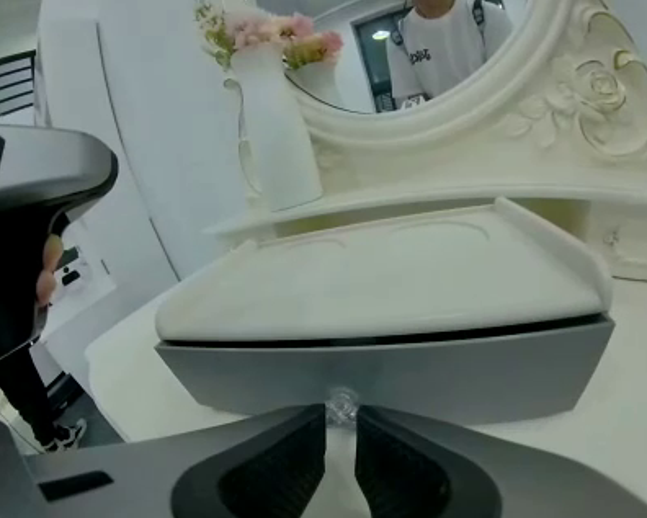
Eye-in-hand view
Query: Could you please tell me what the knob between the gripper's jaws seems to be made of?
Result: It seems to be made of clear glass or transparent plastic.
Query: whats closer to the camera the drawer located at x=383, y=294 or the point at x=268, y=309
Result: The drawer located at x=383, y=294
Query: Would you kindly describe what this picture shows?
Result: A gripper with dark jaws is at a small knob on the front of an open drawer in an ornate white dressing table, with a mirror and a vase of flowers behind it and part of a person visible at the left and in the reflection.
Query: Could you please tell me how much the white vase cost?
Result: I'm sorry, but I can't tell the vase's price from the photo.
